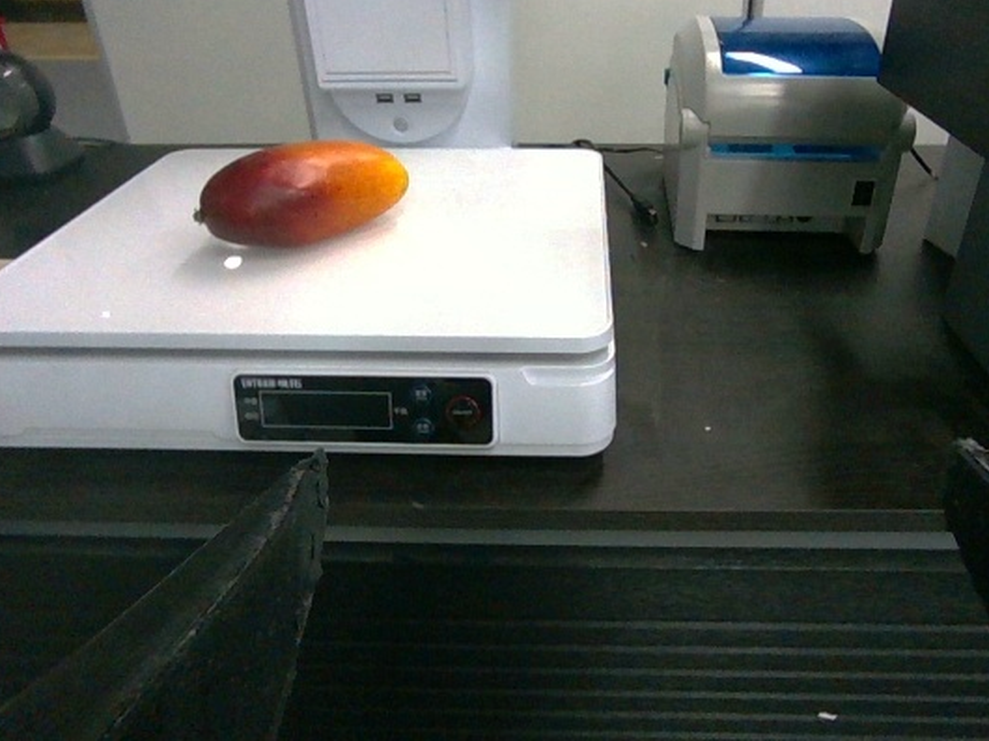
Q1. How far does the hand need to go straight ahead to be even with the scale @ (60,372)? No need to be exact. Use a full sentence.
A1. The forward offset of the scale @ (60,372) from the gripper's fingertips along the gripper's axis is 0.24 meters.

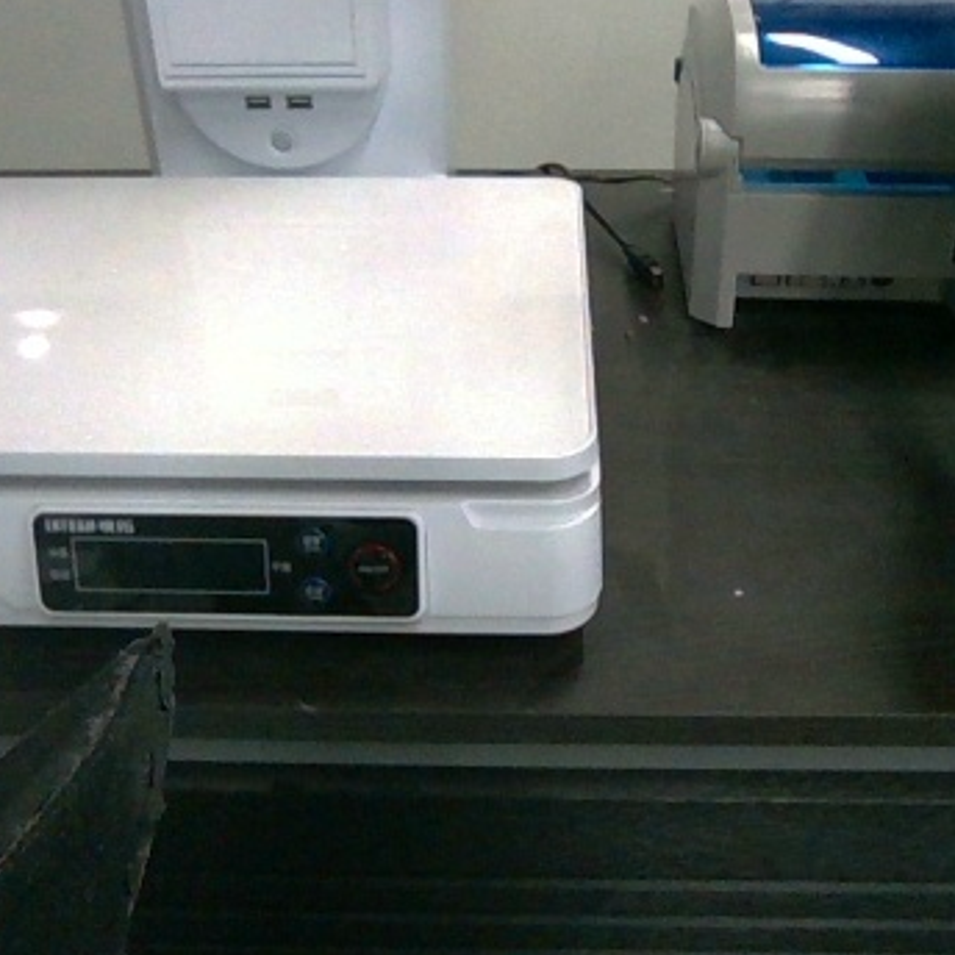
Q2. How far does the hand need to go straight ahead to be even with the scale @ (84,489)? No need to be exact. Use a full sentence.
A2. The forward offset of the scale @ (84,489) from the gripper's fingertips along the gripper's axis is 0.23 meters.

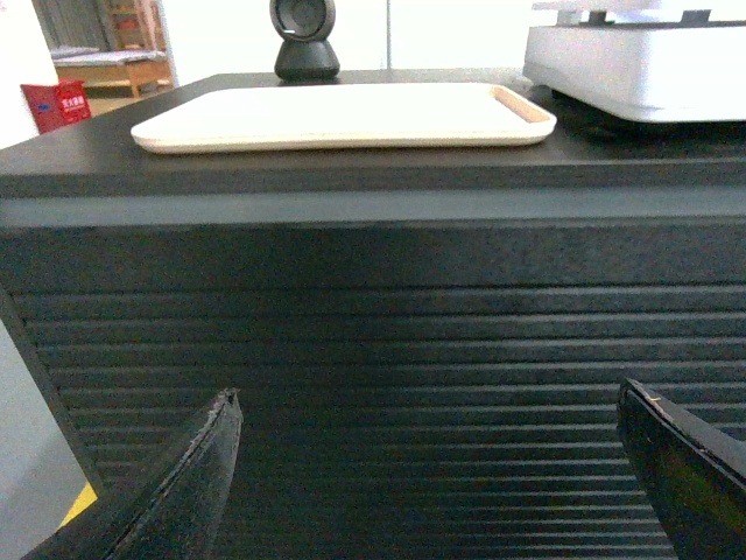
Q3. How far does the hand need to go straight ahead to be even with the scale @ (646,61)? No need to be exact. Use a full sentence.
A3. The forward offset of the scale @ (646,61) from the gripper's fingertips along the gripper's axis is 0.25 meters.

